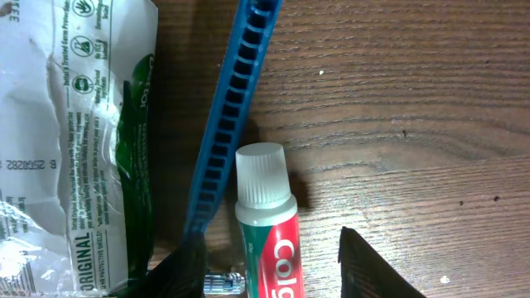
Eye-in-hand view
- What is the distance between the camera and the blue comb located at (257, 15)? Give it in m.
- Roughly 0.082 meters.
- pointing at the blue comb: required horizontal and vertical move
Give it in m.
- 0.002 meters to the left and 0.074 meters up, roughly.
